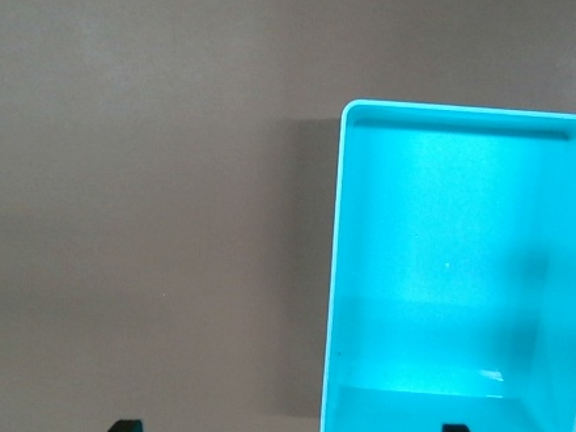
- Tell me how far into the scene the bin at column 348, row 259 sits, measured from the camera. (Unit: centimetres)
= 53.7
- Find the distance between point column 457, row 313 and the camera. (Unit: centimetres)
= 53.3
- Which is further off, point column 536, row 295 or point column 37, row 411?
= point column 37, row 411
- how far point column 174, row 233 from the bin at column 348, row 259
(Unit: centimetres)
= 18.9
- How far back from the lens is point column 390, row 337? (Unit: centimetres)
= 54.6
- How far is point column 104, row 121 from where the picture was taken? (Unit: centimetres)
= 54.4
- Report the depth value at point column 174, row 233. (Unit: centimetres)
= 55.6
